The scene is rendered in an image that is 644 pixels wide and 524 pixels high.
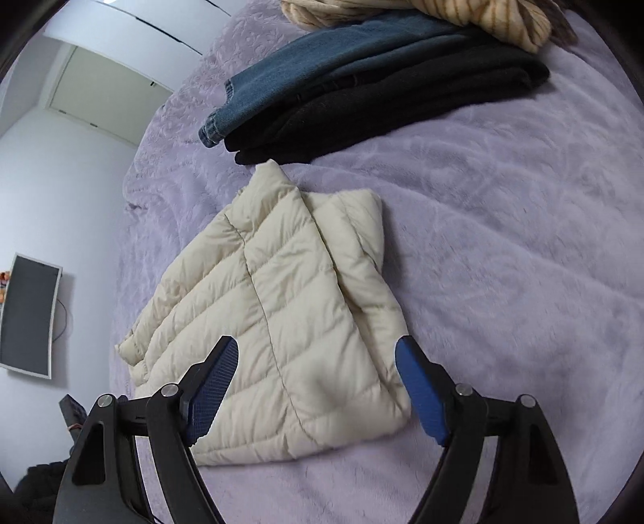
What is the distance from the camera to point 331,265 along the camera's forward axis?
0.182 metres

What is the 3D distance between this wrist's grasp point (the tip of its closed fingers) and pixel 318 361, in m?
0.045

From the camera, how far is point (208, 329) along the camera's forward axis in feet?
0.758

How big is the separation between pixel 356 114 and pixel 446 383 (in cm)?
26.8

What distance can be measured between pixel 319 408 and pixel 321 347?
0.143 feet

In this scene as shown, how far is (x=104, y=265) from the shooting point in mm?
1298

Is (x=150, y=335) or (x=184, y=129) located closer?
(x=150, y=335)

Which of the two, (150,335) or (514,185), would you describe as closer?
(514,185)

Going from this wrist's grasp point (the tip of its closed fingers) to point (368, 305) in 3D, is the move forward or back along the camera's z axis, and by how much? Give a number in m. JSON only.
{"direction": "forward", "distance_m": 0.042}

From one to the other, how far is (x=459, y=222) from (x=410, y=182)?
64mm

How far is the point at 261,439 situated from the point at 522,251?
10.00 inches

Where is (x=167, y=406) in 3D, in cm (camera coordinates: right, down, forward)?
(-4.9, 4.3, 6.2)

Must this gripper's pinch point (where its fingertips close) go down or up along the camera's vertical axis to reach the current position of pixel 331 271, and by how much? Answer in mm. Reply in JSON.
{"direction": "up", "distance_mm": 39}

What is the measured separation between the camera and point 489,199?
15.9cm

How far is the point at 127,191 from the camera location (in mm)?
713

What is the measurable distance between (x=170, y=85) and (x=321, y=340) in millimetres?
2511

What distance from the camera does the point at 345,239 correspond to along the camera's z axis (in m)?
0.179

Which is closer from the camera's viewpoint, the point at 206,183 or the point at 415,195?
the point at 415,195

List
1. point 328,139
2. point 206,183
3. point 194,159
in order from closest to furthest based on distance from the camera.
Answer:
point 328,139, point 206,183, point 194,159

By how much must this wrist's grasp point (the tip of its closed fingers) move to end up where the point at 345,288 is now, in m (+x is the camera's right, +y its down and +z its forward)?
(0.019, -0.027, 0.050)

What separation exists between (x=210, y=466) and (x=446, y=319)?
32.5cm

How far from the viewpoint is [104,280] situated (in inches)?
49.31

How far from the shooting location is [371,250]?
0.174m

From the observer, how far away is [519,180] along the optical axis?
144mm

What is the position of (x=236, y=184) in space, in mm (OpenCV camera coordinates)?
(-124, -138, 351)

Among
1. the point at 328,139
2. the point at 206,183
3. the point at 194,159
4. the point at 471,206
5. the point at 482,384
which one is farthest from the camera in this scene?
the point at 194,159

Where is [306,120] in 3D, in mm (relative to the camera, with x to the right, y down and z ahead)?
(-13, -180, 250)
